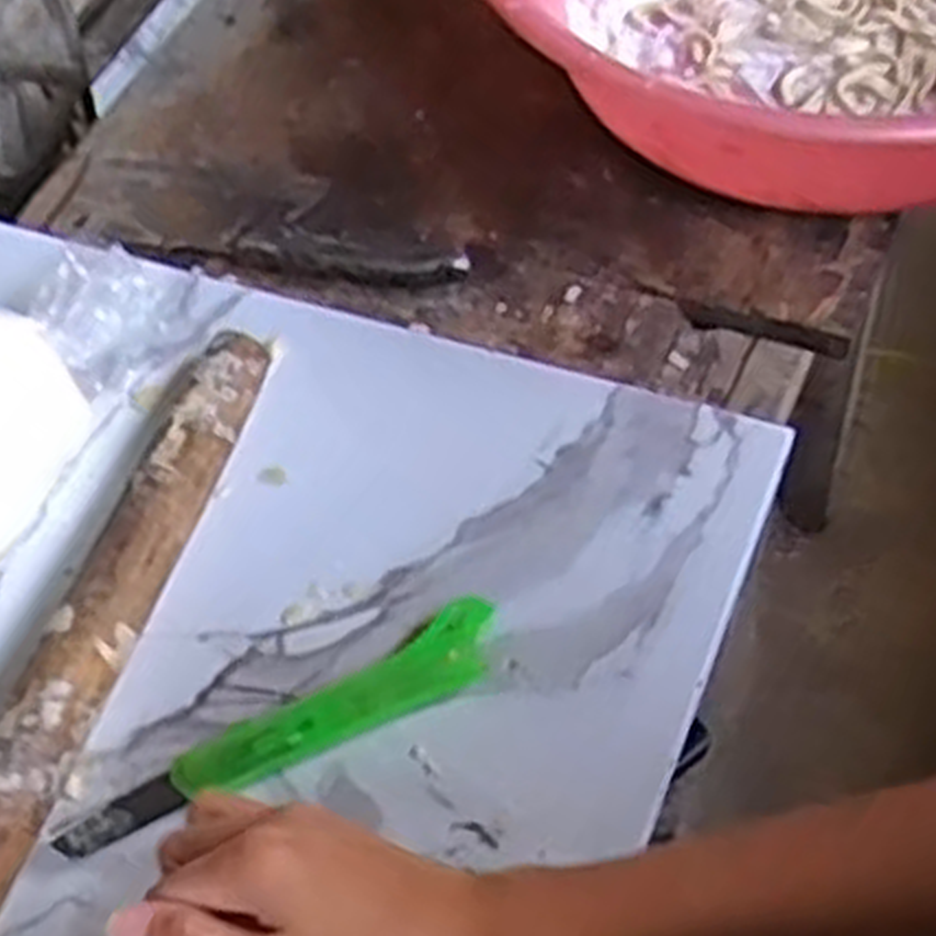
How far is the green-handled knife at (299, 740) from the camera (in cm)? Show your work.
Edge pixels: (61, 856), (496, 612)
True size parallel to the image plane ≈ 20.3 cm
Apparent size = √((496 - 61)² + (856 - 612)²) = 499 px
Focal length ≈ 1300 px
Depth = focal length · true size / apparent size = 1300 · 20.3 / 499 = 52.9 cm
